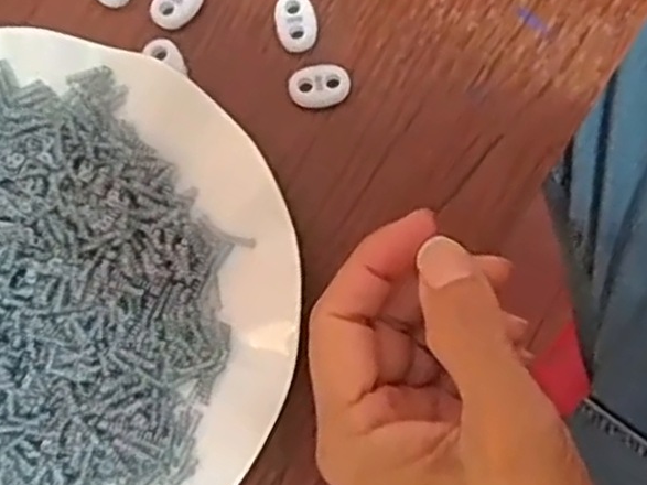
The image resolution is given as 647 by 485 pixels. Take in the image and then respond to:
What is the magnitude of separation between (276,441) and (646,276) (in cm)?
23.2

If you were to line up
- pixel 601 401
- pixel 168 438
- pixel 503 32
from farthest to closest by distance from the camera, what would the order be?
pixel 601 401 → pixel 503 32 → pixel 168 438

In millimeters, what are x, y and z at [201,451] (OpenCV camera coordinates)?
(-40, 69, 285)

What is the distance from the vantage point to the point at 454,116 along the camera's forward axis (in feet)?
1.025

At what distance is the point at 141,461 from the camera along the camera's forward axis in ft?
0.931

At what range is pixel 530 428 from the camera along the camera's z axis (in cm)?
21.5

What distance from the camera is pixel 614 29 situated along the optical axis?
1.023 feet

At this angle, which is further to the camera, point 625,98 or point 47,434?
point 625,98

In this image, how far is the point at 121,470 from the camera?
11.17 inches

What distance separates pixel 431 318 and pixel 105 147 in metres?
0.137

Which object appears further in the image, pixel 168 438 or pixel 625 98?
pixel 625 98

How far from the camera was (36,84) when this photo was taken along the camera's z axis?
0.302 metres

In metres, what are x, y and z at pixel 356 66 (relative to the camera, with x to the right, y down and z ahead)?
(0.013, -0.068, 0.317)

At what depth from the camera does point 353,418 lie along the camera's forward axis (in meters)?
0.237

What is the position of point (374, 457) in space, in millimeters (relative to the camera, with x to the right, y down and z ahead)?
(14, 59, 233)

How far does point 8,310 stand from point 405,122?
15.4 centimetres

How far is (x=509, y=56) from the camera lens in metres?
0.314

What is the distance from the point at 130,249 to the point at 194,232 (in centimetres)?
2.2

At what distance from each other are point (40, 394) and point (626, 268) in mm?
300

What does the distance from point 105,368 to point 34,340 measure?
0.025 metres

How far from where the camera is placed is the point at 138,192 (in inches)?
11.70

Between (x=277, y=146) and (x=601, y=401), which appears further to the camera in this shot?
(x=601, y=401)

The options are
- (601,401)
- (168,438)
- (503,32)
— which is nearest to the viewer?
(168,438)
